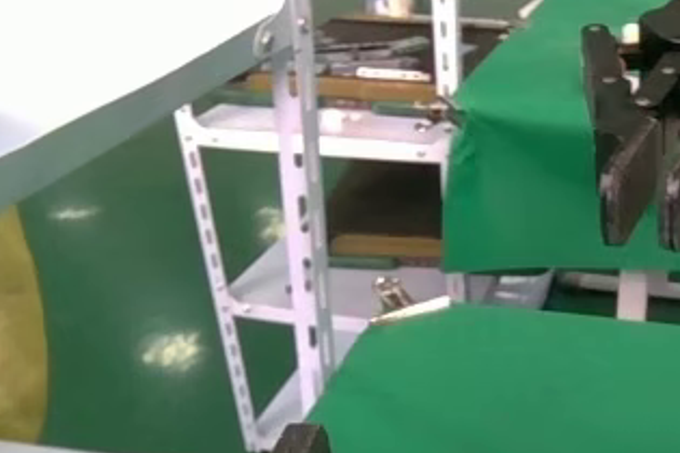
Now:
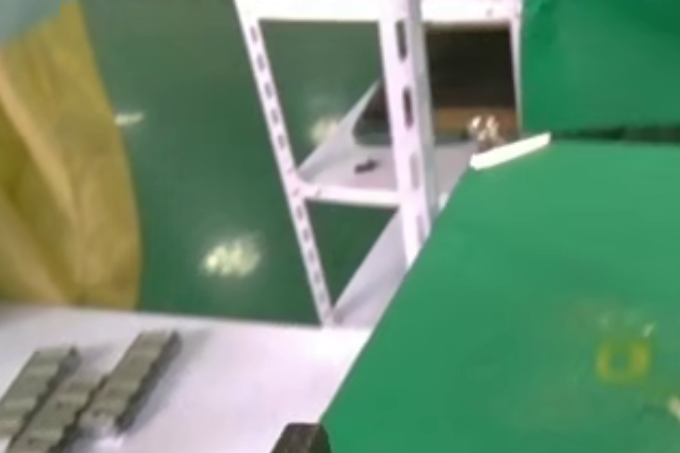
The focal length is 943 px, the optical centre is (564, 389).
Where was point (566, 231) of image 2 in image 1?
[453, 394]
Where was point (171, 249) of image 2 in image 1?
[99, 352]
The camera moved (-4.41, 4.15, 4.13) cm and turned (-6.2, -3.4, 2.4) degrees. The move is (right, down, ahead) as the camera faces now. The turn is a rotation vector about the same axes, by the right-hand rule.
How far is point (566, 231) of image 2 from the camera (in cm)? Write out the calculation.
Same point in image 1: (453, 394)
Lens distortion: small
Corrected for the turn = (453, 394) rotated by (6.2, 3.4, -2.4) degrees = (507, 295)
Disparity in y = 295 - 231 = 64 px
Pixels from centre = 295 - 389 = -94 px
Depth = (focal length * move down - pixels from centre * move ahead) / disparity = (943 * 4.15 - (-94) * 4.13) / 64 = (3913.45 - (-388.22)) / 64 = 4301.67 / 64 = 67.2 cm
